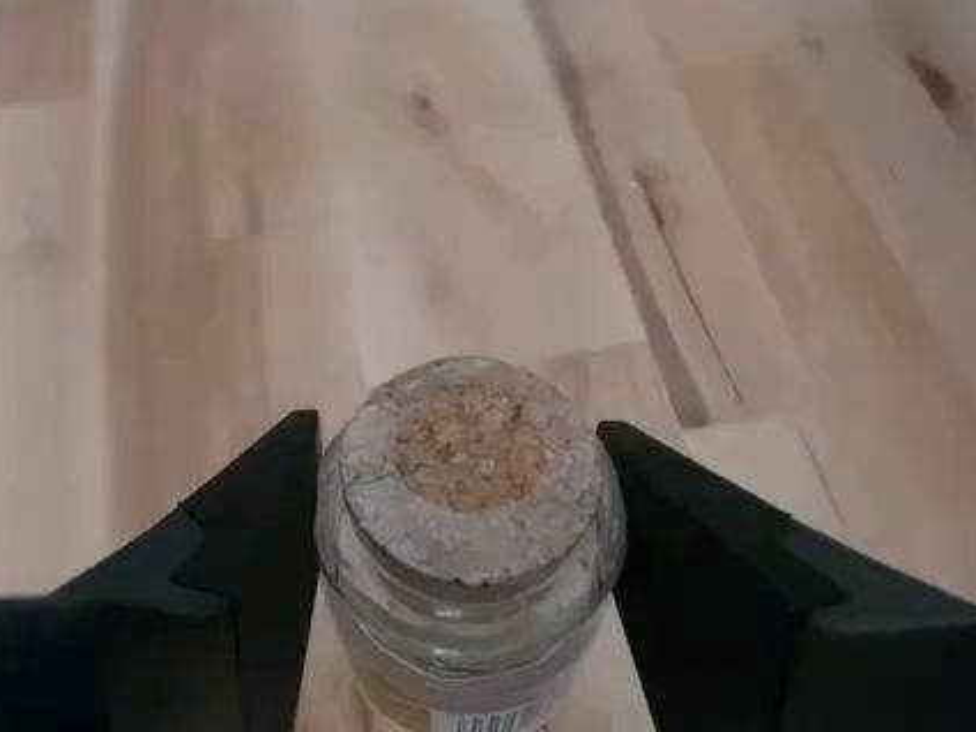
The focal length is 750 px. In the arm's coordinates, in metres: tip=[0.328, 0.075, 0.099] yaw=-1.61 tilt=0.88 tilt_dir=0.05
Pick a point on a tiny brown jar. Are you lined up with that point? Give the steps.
Tiny brown jar: at (468, 507)
Spot straight below the gripper: (465, 451)
Error right in the picture ≈ 0.001 m
Error up in the picture ≈ -0.015 m
Picture right, in the arm's axes = (cos(yaw), sin(yaw)) = (cos(-1.61), sin(-1.61)) = (-0.039, -0.999)
Picture up, in the arm's axes = (-sin(yaw), cos(yaw)) = (0.999, -0.039)
Move = error right × picture right + error up × picture up = 0.001 × (-0.039, -0.999) + (-0.015) × (0.999, -0.039) = (-0.015, 0.000) m
New position = tip + move = (0.328, 0.075) + (-0.015, 0.000) = (0.313, 0.075) m
Length of the move = √((-0.015)² + 0.000²) = 0.015 m
Lined up (within 0.02 m)? 0.015 < 0.02, so yes
